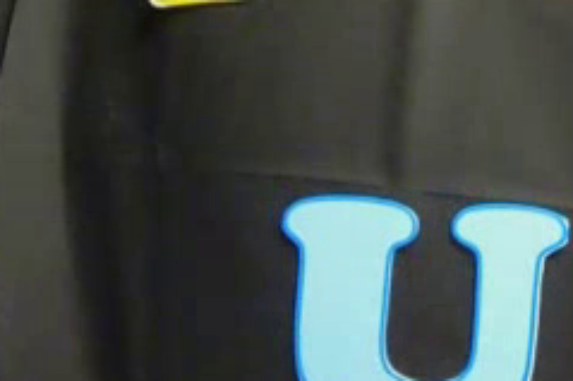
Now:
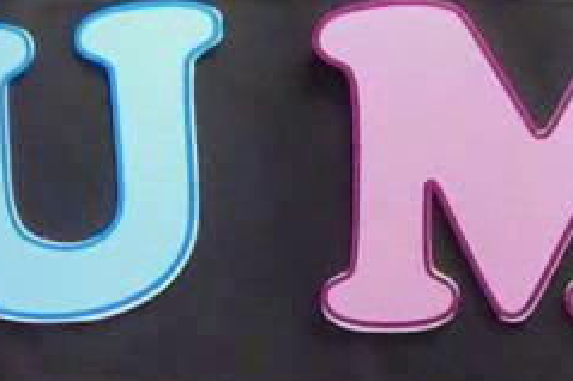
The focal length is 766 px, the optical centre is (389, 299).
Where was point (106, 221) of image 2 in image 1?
[457, 371]
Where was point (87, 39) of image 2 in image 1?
[462, 227]
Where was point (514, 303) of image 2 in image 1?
out of view
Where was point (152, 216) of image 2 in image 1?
[495, 373]
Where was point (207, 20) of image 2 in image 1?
[557, 226]
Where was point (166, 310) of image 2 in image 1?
out of view
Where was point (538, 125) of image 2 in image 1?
out of view
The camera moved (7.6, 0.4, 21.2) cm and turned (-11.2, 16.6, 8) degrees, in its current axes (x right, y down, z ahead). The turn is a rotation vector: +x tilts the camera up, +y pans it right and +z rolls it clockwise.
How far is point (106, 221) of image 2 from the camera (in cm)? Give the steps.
Same point in image 1: (457, 371)
Lens distortion: too large to triangulate
Estimated depth ~ 64.6 cm
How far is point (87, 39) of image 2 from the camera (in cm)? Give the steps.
Same point in image 1: (462, 227)
Lens distortion: too large to triangulate
Estimated depth ~ 59.7 cm
